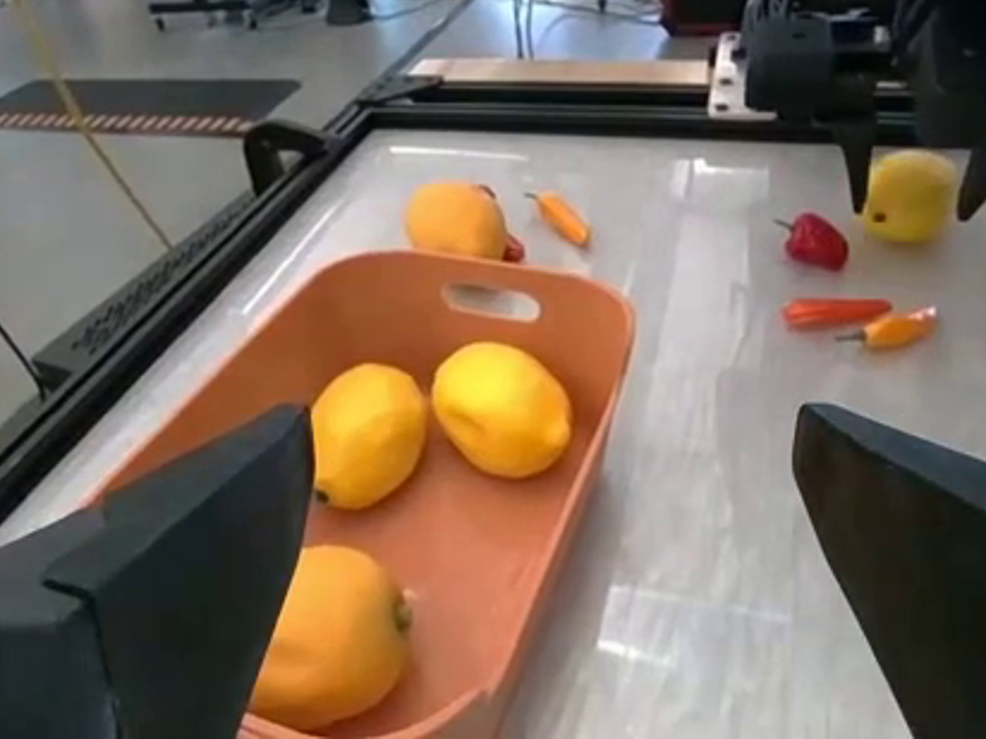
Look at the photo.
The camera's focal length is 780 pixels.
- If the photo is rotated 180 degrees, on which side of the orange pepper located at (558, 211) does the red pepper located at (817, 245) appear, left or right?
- left
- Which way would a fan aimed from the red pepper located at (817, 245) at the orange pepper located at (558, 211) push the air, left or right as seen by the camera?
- left
